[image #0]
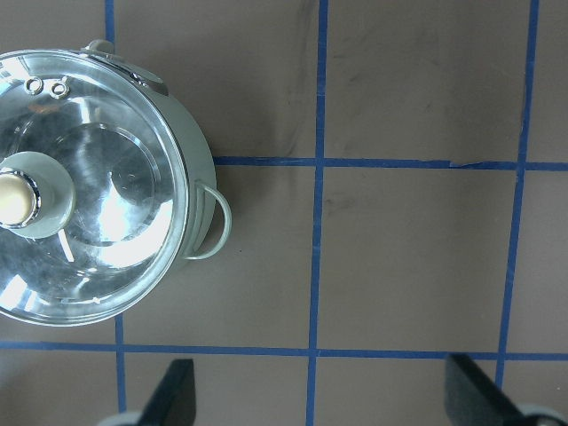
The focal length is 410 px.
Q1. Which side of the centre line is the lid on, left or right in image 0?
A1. left

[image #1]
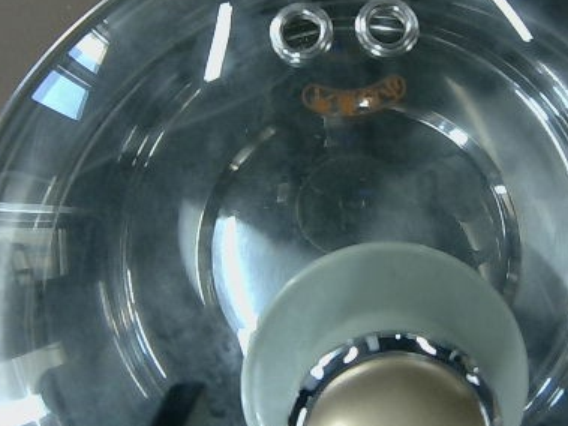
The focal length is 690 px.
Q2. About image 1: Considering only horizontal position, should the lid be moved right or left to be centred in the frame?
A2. left

